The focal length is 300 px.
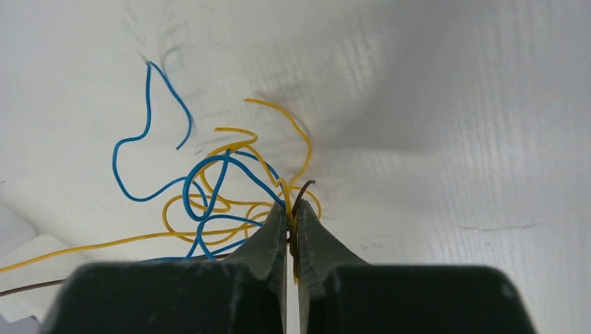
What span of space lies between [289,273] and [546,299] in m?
0.17

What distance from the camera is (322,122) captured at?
0.17 meters

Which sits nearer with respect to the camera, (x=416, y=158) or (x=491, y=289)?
(x=491, y=289)

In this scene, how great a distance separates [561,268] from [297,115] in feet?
0.53

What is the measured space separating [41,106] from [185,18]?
0.646 feet

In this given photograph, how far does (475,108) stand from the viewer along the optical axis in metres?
0.13

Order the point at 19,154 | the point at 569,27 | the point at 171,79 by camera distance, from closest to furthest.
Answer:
the point at 569,27, the point at 171,79, the point at 19,154

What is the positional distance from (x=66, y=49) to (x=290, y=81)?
0.18m

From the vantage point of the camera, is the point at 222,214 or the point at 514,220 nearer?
the point at 514,220

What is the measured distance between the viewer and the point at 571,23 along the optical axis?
4.17 inches

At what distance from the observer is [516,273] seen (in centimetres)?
16.3

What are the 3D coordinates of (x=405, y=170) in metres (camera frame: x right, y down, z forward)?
(0.060, 0.002, 0.159)

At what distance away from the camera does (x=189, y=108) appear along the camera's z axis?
19.9 cm

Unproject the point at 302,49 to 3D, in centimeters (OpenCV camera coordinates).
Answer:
(0.4, -5.8, 14.9)

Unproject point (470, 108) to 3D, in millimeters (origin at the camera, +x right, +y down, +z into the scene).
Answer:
(79, -26, 132)

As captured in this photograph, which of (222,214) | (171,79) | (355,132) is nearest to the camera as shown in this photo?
(355,132)

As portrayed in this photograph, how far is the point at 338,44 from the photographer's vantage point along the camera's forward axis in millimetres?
141

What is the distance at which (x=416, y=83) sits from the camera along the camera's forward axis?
13.6cm

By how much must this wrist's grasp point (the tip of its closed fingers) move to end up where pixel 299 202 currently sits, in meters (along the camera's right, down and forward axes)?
(0.004, -0.001, -0.013)

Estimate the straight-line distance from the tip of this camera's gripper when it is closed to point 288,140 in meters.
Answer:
0.05

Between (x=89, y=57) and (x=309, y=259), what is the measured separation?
8.89 inches

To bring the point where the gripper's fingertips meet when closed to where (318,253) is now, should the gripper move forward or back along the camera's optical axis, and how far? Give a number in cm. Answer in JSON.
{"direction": "back", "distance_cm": 7.0}

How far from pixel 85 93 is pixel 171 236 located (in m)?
0.15

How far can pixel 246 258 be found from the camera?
78 mm

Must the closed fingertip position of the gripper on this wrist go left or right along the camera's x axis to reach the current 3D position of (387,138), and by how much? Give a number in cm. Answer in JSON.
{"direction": "right", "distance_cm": 5.0}

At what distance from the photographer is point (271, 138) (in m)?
0.18
